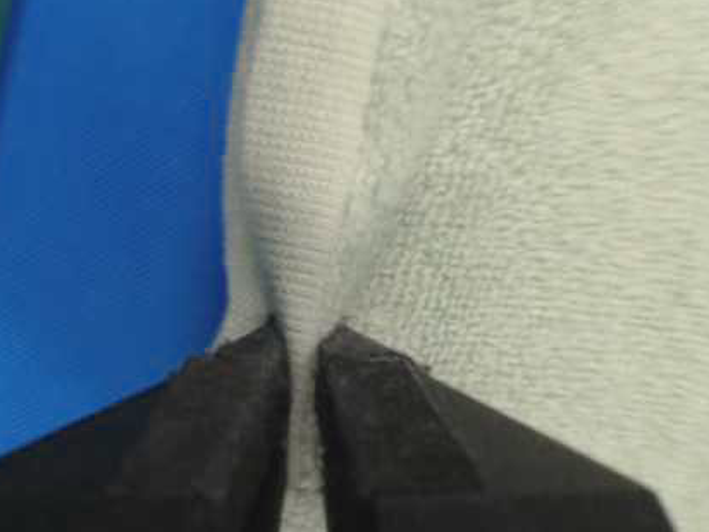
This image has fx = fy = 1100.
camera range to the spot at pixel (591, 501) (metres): 0.083
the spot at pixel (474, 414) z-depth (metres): 0.116
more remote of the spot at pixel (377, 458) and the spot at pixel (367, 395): spot at pixel (367, 395)
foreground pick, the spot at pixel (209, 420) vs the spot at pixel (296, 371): spot at pixel (209, 420)
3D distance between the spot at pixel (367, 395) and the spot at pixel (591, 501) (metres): 0.041
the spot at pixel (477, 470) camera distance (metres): 0.095
